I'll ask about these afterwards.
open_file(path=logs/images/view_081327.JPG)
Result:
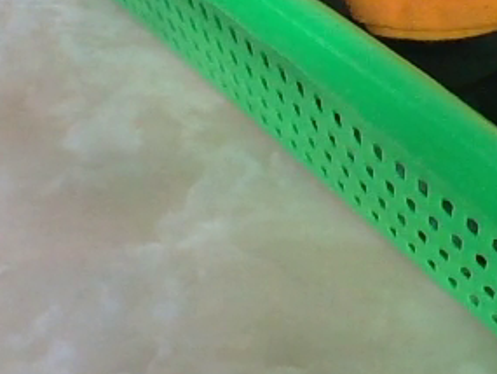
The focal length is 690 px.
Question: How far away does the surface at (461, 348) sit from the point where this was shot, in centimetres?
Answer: 19.2cm

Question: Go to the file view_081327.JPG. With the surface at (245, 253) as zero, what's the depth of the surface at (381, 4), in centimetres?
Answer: -4.2cm

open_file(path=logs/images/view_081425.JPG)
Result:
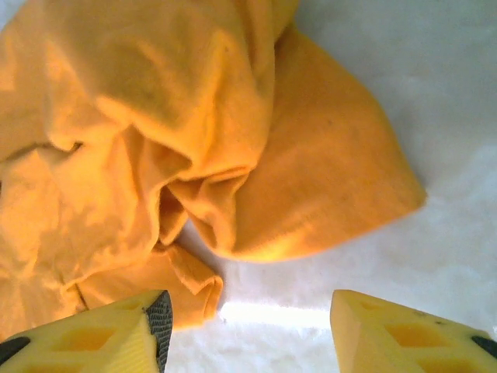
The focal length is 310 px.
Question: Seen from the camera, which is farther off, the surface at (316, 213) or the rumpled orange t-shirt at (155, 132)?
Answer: the surface at (316, 213)

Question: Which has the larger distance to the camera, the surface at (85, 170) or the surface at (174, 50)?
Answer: the surface at (85, 170)

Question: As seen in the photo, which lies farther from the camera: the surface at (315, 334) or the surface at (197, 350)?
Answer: the surface at (197, 350)

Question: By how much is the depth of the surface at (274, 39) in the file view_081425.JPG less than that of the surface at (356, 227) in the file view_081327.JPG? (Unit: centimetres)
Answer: 7.2cm

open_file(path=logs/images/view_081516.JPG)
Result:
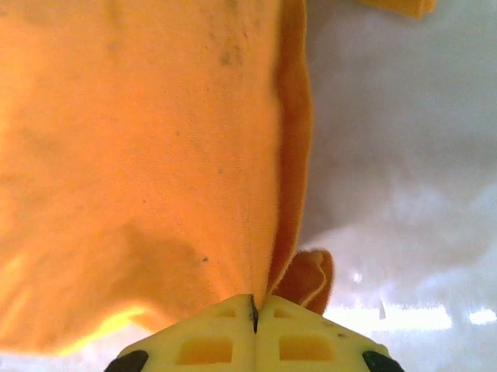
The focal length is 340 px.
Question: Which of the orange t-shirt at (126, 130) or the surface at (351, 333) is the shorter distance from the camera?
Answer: the surface at (351, 333)

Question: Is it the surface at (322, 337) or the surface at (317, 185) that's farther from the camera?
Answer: the surface at (317, 185)

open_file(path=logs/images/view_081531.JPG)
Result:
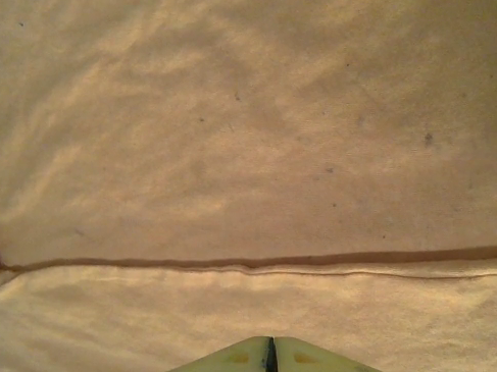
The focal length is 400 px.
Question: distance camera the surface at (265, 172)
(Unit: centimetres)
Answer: 17.6cm

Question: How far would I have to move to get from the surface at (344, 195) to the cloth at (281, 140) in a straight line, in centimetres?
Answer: 3.5cm

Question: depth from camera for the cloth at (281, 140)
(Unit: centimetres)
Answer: 16.9cm

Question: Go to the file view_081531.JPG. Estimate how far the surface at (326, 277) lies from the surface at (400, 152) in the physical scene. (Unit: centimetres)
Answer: 6.2cm

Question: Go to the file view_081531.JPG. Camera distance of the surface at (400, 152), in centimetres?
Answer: 14.7cm

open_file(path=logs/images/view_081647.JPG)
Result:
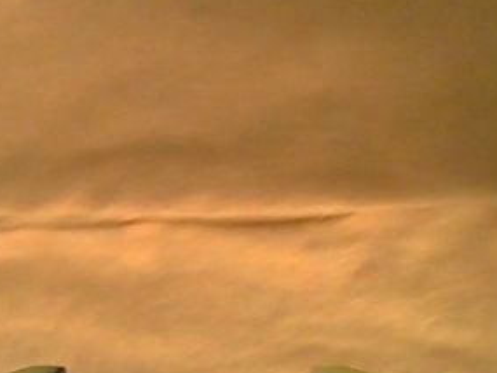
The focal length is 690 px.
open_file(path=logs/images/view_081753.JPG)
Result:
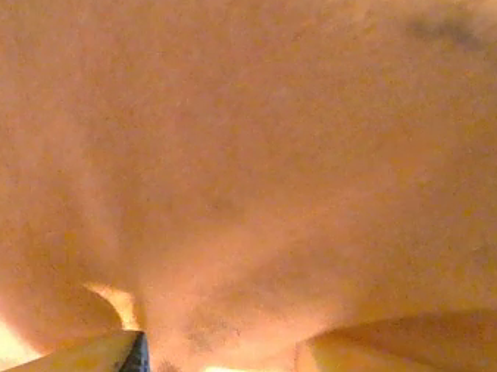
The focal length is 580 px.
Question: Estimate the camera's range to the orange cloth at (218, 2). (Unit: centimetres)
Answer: 5.8cm

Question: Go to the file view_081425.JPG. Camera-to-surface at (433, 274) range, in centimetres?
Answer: 15.6cm

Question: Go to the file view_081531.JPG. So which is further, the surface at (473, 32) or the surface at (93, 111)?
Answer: the surface at (93, 111)

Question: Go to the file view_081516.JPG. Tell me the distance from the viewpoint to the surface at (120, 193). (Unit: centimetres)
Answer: 17.2cm

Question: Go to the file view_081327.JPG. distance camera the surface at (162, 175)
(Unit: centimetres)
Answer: 23.7cm

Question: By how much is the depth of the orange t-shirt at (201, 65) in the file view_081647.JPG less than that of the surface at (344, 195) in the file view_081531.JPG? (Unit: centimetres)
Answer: 2.3cm

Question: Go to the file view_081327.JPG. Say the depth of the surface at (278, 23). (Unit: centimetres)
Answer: 14.0cm

